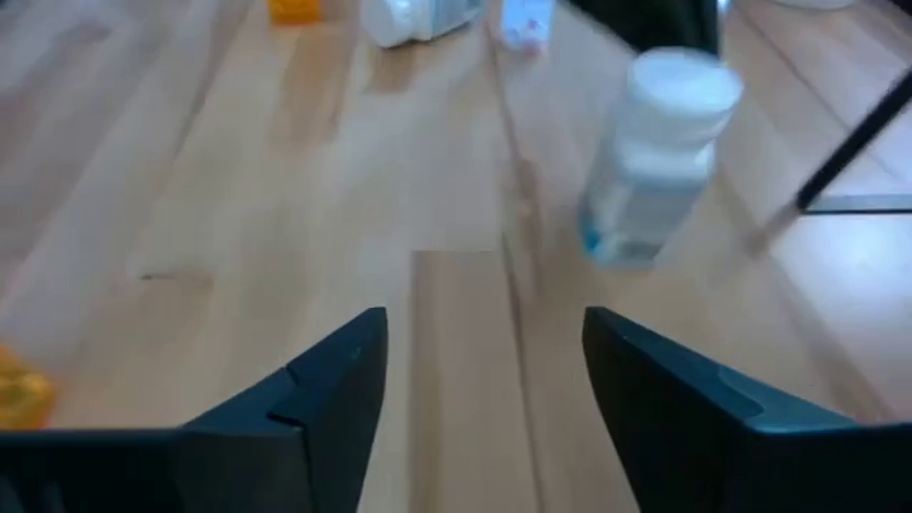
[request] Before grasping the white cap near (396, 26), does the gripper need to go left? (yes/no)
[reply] Yes.
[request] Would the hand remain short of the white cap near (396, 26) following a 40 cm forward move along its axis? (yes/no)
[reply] No.
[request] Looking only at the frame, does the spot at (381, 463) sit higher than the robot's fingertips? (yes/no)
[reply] No.
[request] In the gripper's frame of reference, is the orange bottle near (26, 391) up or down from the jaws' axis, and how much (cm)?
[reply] 4.6 cm down.
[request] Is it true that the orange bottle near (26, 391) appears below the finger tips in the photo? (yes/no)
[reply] Yes.
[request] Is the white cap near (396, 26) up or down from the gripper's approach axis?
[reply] Up.
